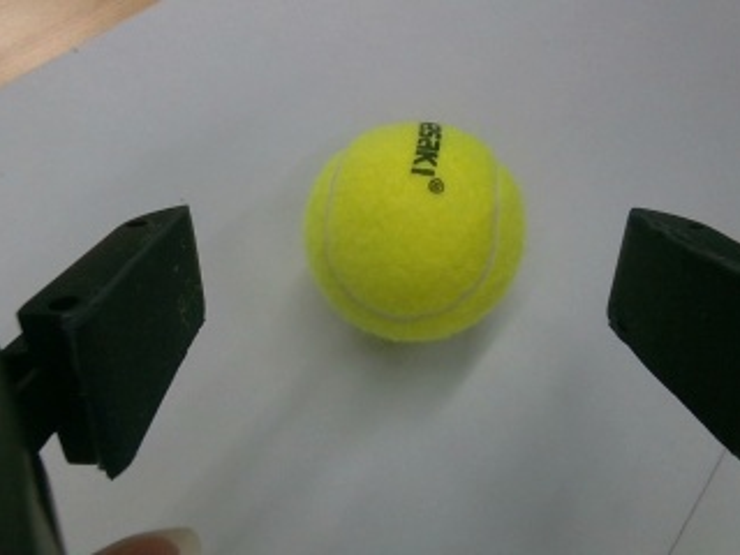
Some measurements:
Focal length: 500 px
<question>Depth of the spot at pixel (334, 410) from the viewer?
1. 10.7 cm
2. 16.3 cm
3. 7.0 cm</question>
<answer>2.</answer>
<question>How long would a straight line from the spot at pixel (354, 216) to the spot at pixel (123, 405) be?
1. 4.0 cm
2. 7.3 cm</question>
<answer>2.</answer>
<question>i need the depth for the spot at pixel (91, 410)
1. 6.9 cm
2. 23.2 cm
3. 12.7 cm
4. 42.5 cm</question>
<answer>1.</answer>
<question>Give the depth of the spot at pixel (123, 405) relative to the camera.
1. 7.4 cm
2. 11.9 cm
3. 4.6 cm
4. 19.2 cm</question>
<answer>1.</answer>
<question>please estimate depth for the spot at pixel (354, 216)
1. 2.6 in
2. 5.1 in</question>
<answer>2.</answer>
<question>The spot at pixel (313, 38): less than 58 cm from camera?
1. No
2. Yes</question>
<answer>2.</answer>
